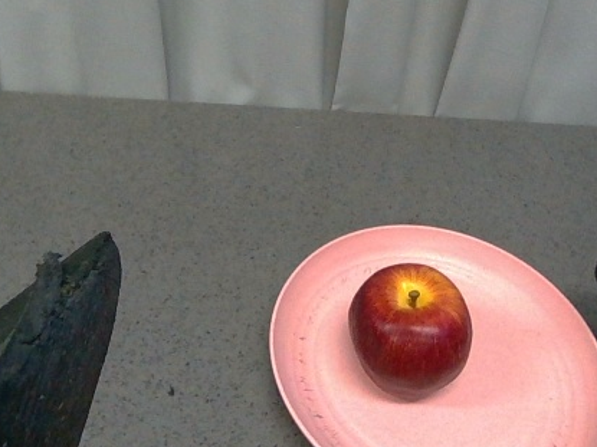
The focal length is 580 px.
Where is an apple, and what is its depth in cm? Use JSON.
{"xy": [410, 331], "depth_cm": 34.2}
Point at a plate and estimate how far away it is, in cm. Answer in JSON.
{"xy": [525, 414], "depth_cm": 37.2}
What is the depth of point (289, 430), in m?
0.360
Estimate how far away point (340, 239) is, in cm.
46.5
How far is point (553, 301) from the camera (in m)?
0.430
